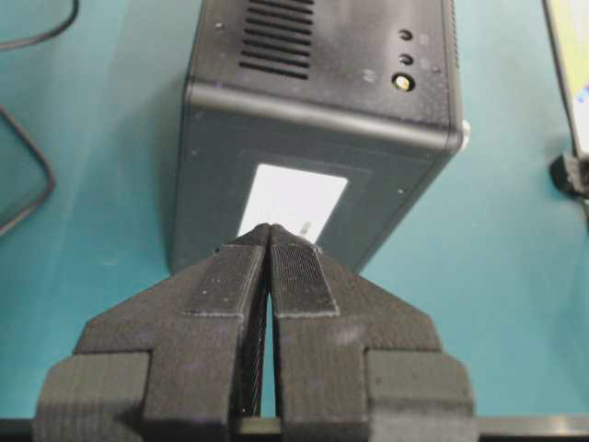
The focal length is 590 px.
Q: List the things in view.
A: A dark box-shaped device with a white label, a dark cable, a small black object at the right, part of a yellow and white item, and the gripper over a teal surface.
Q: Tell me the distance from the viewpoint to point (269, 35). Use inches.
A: around 9.7in
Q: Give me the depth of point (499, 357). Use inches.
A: around 16.5in
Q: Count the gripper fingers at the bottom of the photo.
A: There are two gripper fingers.
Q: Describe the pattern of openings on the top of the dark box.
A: parallel narrow slots
